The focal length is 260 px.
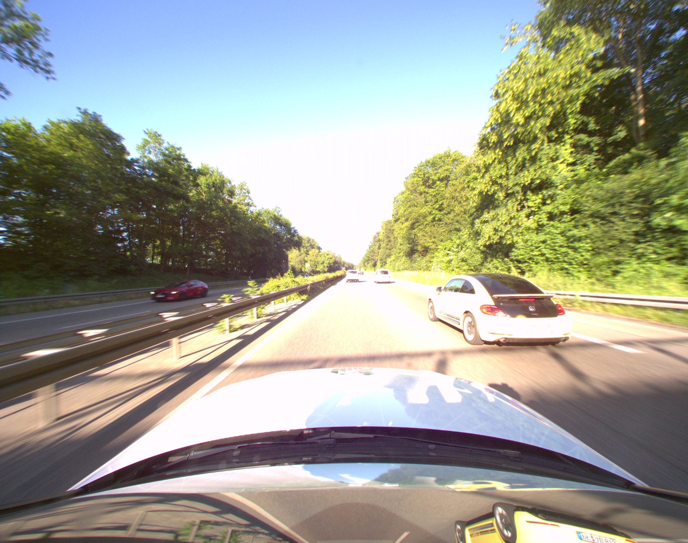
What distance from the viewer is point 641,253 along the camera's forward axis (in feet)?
33.7

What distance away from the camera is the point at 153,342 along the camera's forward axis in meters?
3.83

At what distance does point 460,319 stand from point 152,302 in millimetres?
19208

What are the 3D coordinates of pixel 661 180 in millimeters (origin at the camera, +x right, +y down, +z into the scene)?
(12415, -3490, 10210)

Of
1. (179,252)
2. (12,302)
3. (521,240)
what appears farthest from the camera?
(179,252)

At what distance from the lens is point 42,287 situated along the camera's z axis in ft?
55.3

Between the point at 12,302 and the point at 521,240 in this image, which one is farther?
the point at 521,240

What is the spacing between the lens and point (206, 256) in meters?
36.4

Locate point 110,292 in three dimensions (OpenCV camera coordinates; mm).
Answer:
(-16650, 1542, 17974)

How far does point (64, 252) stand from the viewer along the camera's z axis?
18.4 meters

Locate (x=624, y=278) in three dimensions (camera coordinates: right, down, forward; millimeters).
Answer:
(10510, 317, 9808)

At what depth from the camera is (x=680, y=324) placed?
6551mm

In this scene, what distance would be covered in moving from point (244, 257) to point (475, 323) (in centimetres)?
4255

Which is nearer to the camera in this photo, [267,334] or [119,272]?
[267,334]

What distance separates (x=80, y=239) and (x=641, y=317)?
1388 inches

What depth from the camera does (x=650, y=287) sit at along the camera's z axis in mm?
9425

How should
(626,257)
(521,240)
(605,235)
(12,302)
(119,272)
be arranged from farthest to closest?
1. (119,272)
2. (521,240)
3. (12,302)
4. (605,235)
5. (626,257)

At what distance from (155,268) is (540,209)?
37.9 meters

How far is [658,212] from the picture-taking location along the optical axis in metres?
9.58

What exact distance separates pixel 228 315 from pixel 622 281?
564 inches

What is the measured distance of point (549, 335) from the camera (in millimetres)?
3809

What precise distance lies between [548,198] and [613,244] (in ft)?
21.8

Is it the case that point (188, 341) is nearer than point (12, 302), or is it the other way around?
point (188, 341)
